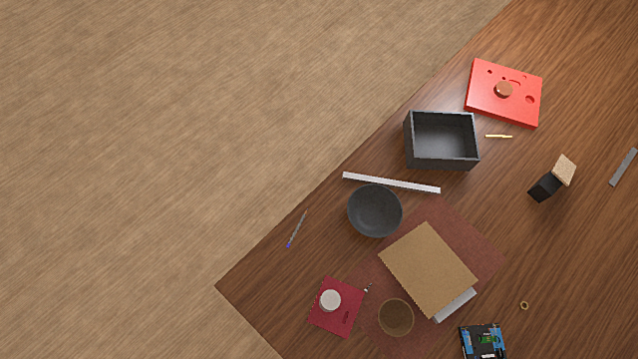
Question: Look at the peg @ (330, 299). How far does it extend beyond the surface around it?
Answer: ~5 centimetres

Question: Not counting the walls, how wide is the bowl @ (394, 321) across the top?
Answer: ~8 centimetres

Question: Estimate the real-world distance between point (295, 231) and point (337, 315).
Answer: ~22 centimetres

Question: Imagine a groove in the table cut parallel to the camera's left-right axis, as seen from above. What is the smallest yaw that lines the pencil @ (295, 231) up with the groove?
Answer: ~64°

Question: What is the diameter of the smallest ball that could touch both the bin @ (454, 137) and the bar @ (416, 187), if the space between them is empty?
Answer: ~5 centimetres

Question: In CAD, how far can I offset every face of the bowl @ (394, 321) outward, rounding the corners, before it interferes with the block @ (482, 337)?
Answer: ~12 centimetres

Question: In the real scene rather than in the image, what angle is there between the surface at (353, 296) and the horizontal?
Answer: ~0°

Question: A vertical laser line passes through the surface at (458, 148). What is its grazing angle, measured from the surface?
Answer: ~90°

